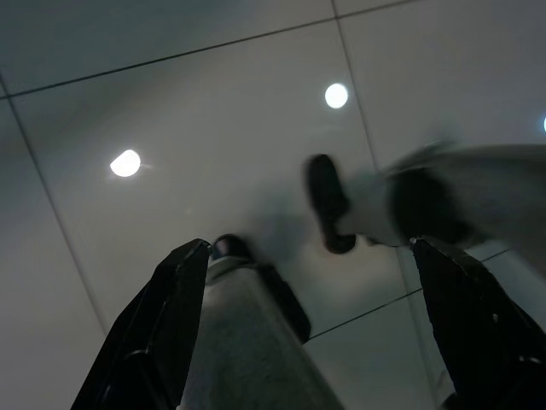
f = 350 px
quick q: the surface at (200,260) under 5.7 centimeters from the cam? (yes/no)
No.
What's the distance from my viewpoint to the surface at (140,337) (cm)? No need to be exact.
The surface at (140,337) sits about 7 centimeters away.
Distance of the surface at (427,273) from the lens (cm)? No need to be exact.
Depth: 10 centimeters.
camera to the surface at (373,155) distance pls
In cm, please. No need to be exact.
About 67 centimeters.
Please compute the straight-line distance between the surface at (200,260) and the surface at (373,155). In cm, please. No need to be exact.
Approximately 62 centimeters.
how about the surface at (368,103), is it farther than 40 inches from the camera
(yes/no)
No.
